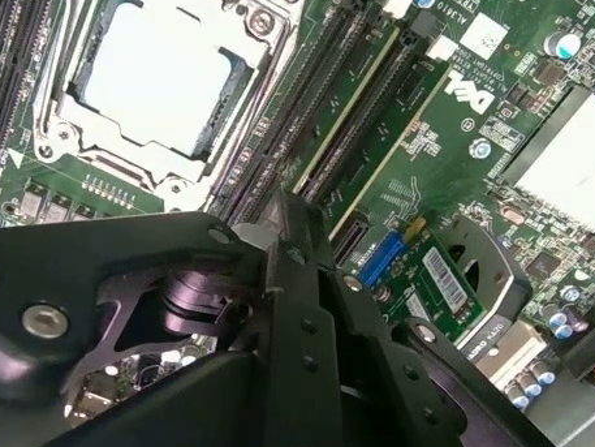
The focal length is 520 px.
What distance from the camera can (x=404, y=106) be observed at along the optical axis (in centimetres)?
17.9

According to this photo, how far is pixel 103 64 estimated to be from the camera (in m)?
0.18

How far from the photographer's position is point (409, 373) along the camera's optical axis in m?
0.10

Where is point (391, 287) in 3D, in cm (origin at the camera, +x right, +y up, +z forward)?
(3.7, -2.6, 20.8)

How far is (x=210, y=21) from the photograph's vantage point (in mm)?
175

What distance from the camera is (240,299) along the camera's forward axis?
0.12 m

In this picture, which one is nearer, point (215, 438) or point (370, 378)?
point (215, 438)

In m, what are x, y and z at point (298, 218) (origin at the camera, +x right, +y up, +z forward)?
(0.000, 0.001, 0.155)

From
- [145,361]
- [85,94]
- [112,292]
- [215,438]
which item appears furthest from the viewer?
[145,361]

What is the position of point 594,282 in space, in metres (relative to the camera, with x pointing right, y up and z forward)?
(0.135, -0.027, 0.244)

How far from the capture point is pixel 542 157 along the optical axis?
0.20 m

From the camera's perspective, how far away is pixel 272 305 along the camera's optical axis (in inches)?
3.88

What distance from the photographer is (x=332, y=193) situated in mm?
203

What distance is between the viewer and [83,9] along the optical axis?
0.17 metres

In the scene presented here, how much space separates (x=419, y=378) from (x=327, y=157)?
120mm

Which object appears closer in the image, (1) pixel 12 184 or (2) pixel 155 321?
(2) pixel 155 321

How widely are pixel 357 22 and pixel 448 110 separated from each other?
50mm

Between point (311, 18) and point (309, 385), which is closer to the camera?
point (309, 385)

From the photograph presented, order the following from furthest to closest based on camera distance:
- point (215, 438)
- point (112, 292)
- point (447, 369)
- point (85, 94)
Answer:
point (85, 94) > point (447, 369) > point (112, 292) > point (215, 438)

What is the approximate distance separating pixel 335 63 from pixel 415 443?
0.14 m

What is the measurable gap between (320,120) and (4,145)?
12.3cm

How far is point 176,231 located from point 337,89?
0.10 metres

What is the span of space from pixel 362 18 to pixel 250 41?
0.04m
